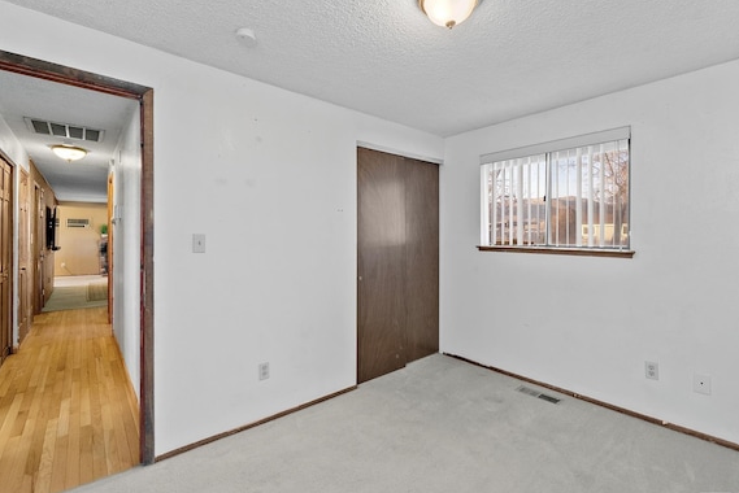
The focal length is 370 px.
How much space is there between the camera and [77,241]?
38.7 feet

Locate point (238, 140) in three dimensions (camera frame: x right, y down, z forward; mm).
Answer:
(-853, -690, 2412)

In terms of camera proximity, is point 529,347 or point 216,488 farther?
point 529,347

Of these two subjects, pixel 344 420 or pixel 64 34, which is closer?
pixel 64 34

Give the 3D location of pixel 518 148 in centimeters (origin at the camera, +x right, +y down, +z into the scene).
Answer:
(133, -87, 326)

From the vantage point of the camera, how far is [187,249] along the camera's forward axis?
2.24 meters

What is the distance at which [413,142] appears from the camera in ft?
11.8

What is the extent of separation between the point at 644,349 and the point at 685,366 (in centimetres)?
23

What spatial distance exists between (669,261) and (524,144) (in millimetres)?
1415

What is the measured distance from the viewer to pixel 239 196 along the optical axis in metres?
2.43

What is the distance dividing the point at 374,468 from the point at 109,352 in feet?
11.7

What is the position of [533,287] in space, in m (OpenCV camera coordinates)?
(1.42, 0.35, 3.20)

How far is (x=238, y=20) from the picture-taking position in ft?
5.89

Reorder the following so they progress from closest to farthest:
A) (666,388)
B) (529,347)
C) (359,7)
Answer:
(359,7)
(666,388)
(529,347)

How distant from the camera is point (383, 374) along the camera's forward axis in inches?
135

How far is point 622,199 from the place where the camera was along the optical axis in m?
2.68

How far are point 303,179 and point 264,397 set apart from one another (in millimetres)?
1559

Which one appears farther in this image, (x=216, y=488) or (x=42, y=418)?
(x=42, y=418)

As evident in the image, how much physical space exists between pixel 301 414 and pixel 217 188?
1664 mm

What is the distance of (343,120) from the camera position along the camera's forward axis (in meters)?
3.01

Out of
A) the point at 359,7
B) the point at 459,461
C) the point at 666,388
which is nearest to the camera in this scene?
the point at 359,7

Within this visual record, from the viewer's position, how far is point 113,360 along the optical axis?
153 inches

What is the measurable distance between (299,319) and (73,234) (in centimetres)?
1260
